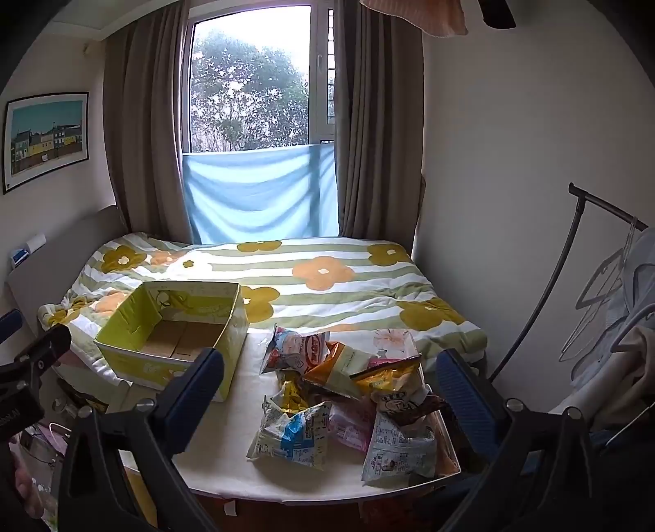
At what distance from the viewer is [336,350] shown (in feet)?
1.444

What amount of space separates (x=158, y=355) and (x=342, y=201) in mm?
1345

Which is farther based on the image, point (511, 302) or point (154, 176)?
point (154, 176)

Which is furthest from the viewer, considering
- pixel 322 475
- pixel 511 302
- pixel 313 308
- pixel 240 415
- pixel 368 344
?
pixel 313 308

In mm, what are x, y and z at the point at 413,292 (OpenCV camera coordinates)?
(373, 52, 1059)

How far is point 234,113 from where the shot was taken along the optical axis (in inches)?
53.24

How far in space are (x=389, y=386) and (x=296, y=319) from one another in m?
0.634

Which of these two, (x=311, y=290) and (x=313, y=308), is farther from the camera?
(x=311, y=290)

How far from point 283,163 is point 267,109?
1.379 feet

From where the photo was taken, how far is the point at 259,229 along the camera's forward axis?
5.727 feet

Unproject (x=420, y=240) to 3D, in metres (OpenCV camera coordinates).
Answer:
(0.592, -0.253, 1.522)

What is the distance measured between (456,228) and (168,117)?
181.3 centimetres

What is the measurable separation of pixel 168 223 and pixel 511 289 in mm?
2042

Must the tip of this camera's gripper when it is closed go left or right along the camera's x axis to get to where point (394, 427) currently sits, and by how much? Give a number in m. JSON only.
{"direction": "right", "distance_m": 0.099}

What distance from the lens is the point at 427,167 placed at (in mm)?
1312

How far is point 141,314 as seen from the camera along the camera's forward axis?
53.5 centimetres

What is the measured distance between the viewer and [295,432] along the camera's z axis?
0.313 meters

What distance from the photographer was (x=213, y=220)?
167.6cm

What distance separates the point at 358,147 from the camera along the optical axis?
132.4cm

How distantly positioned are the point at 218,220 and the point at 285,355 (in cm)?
154.6

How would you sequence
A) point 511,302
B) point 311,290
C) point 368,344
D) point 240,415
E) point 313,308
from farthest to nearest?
point 311,290 → point 313,308 → point 511,302 → point 368,344 → point 240,415

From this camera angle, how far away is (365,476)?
0.298 m

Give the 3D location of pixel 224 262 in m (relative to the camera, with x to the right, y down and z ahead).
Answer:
(-0.565, -0.098, 1.287)

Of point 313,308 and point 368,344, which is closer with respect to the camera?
point 368,344

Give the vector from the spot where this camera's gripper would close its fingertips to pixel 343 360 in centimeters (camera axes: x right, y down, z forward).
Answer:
(2.6, 10.2, 29.1)

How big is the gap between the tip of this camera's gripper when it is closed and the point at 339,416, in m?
0.304

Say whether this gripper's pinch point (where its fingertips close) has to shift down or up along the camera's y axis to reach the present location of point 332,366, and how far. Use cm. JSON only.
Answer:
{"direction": "down", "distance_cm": 10.9}
